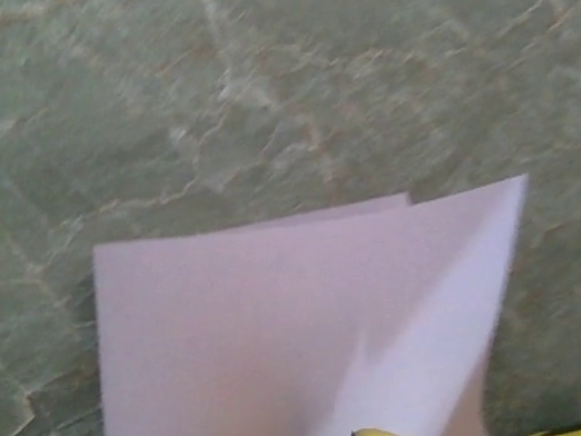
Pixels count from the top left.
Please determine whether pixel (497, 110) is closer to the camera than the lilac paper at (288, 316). no
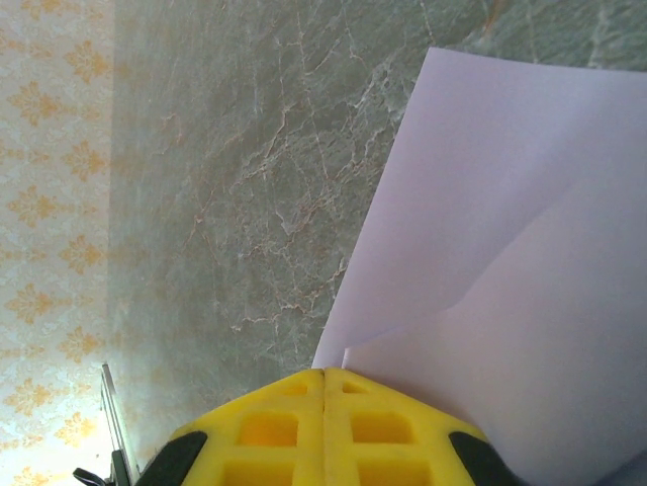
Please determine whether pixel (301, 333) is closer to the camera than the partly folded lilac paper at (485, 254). no
